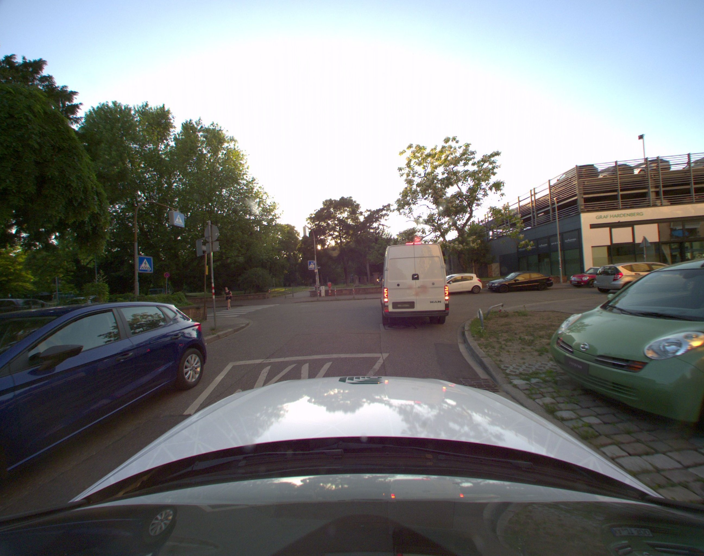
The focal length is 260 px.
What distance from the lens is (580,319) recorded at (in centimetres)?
347

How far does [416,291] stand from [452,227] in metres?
19.4

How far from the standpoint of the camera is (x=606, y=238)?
21633mm

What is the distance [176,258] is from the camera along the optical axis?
101 feet

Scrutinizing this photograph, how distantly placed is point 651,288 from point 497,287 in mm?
17506

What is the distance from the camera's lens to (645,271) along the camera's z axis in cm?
359

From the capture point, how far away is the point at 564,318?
374cm

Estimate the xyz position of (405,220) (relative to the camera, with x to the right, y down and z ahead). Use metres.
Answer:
(4.30, -4.83, 23.15)

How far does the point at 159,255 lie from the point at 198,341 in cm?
2543

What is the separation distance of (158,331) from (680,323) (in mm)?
6027

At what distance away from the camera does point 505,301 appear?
1342cm

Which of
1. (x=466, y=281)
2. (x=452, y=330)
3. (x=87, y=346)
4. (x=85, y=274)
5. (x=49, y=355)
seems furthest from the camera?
(x=85, y=274)

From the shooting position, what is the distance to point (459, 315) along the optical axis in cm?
1031

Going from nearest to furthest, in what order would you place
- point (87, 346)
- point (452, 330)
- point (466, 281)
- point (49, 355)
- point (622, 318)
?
point (49, 355), point (87, 346), point (622, 318), point (452, 330), point (466, 281)

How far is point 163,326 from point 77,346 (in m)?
1.40

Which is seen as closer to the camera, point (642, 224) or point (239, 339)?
point (239, 339)

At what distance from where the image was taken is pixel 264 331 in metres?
8.85

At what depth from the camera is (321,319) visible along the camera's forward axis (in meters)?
10.6

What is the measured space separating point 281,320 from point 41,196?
293 inches

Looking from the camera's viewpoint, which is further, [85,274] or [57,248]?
[85,274]

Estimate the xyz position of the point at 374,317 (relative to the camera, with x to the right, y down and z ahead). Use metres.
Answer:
(0.71, 1.61, 10.45)

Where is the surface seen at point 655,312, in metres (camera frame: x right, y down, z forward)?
(3.35, 0.40, 2.95)

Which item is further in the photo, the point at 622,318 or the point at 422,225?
the point at 422,225
